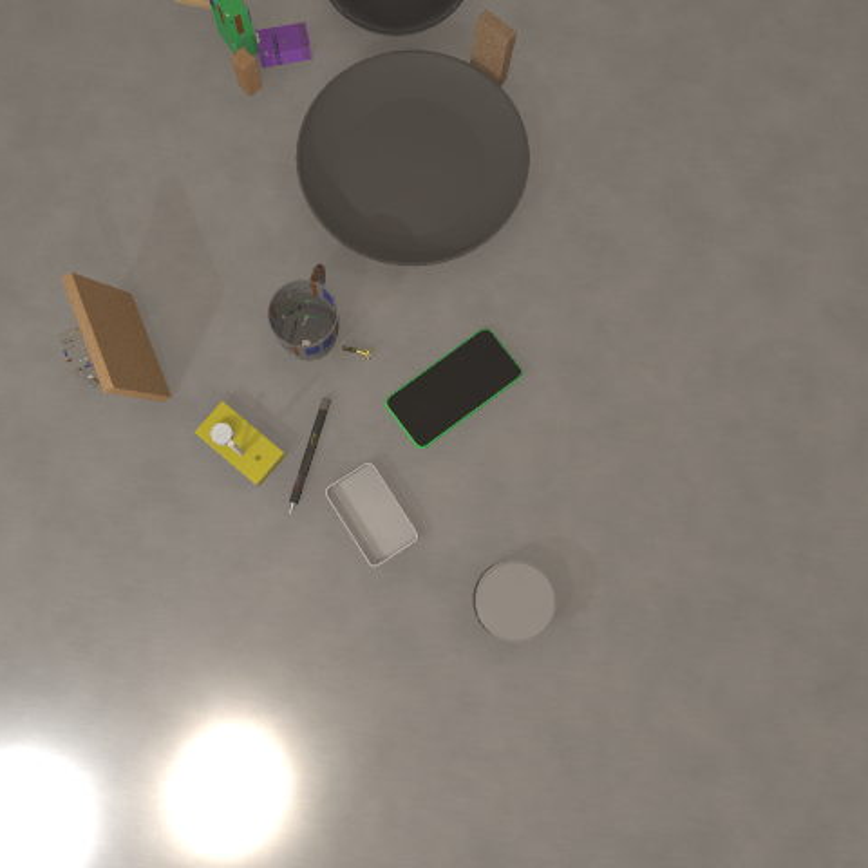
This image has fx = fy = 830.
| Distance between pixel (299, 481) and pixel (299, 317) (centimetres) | 18.9 |
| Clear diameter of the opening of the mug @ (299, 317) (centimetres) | 7.1 |
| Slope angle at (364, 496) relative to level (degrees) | 0 |
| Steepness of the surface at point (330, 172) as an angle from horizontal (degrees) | 17 |
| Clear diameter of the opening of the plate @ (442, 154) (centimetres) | 26.1 |
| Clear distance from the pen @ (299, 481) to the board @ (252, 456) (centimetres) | 1.9 |
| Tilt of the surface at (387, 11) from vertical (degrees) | 88 |
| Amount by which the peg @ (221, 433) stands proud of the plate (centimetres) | 1.0 |
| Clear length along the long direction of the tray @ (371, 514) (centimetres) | 9.7 |
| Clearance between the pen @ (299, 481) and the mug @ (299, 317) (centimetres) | 4.5 |
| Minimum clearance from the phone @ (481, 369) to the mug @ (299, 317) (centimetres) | 8.3 |
